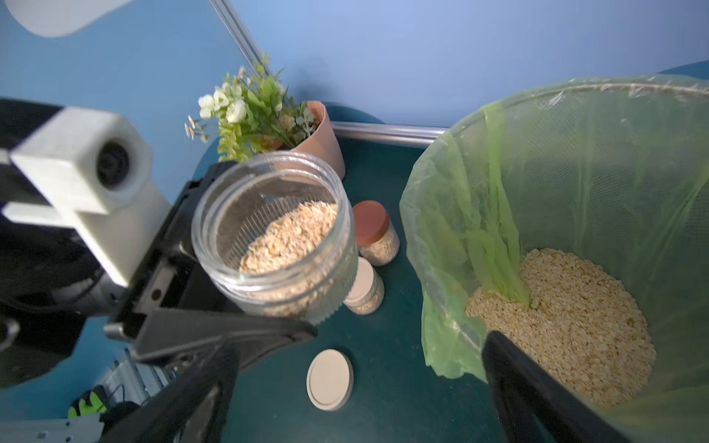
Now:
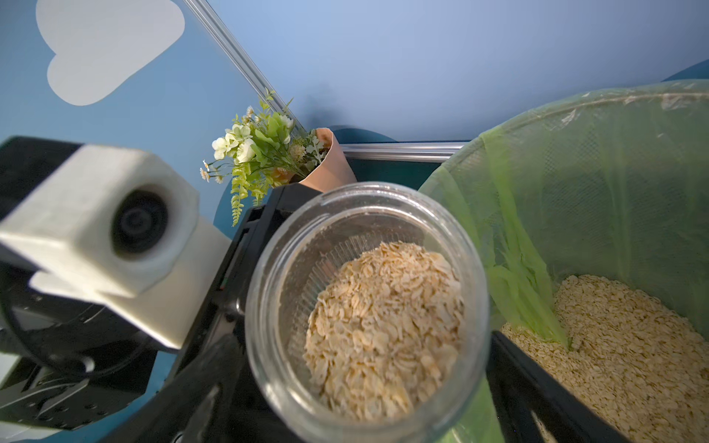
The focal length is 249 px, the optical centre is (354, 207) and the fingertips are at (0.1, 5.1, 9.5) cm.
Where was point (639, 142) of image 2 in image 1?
[606, 125]
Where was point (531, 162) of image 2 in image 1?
[519, 137]
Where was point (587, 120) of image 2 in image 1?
[570, 103]
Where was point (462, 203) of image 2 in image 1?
[461, 166]
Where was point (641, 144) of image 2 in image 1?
[608, 127]
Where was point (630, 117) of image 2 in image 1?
[603, 102]
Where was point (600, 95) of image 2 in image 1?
[583, 81]
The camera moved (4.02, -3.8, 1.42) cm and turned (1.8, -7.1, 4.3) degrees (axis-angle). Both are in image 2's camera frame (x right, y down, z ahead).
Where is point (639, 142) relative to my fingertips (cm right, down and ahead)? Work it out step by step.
Match in image 1: (606, 125)
Lens distortion: small
With the camera's turn undone = (606, 125) rotated by (-1.8, 7.1, -4.3) degrees = (666, 100)
Shift in y = 100 - 142 = -42 px
Pixels from centre = 100 - 207 = -107 px
Depth = (focal length * move down - pixels from centre * move ahead) / shift = (249 * (-3.8) - (-107) * 1.42) / (-42) = (-946.2 - (-151.94)) / (-42) = -794.26 / (-42) = 18.9 cm
Right of the camera: about 21.7 cm
Down from the camera: about -4.5 cm
From the fingertips = (right, down, depth) - fingertips = (21.7, -4.5, 18.9) - (0.1, 5.1, 9.5) = (21.6, -9.6, 9.4) cm
Would closing now pinch that exact spot? no
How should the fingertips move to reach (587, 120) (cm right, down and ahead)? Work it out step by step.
Match in image 1: (570, 103)
Lens distortion: small
With the camera's turn undone = (570, 103) rotated by (-1.8, 7.1, -4.3) degrees = (617, 81)
Shift in y = 81 - 120 = -39 px
Pixels from centre = 81 - 207 = -126 px
Depth = (focal length * move down - pixels from centre * move ahead) / shift = (249 * (-3.8) - (-126) * 1.42) / (-39) = (-946.2 - (-178.92)) / (-39) = -767.28 / (-39) = 19.7 cm
Right of the camera: about 18.5 cm
Down from the camera: about -6.4 cm
From the fingertips = (right, down, depth) - fingertips = (18.5, -6.4, 19.7) - (0.1, 5.1, 9.5) = (18.4, -11.5, 10.2) cm
Would closing now pinch that exact spot? no
